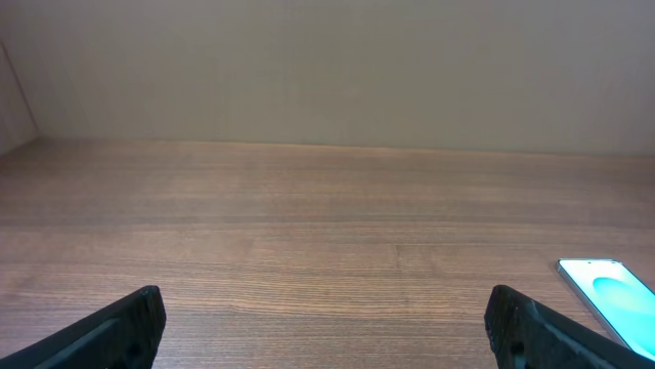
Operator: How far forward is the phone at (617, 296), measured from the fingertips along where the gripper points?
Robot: 0.166 m ahead.
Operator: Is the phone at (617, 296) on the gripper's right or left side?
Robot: The answer is right.
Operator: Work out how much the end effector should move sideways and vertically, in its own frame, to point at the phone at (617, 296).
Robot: Move 0.278 m to the right and 0.162 m down.
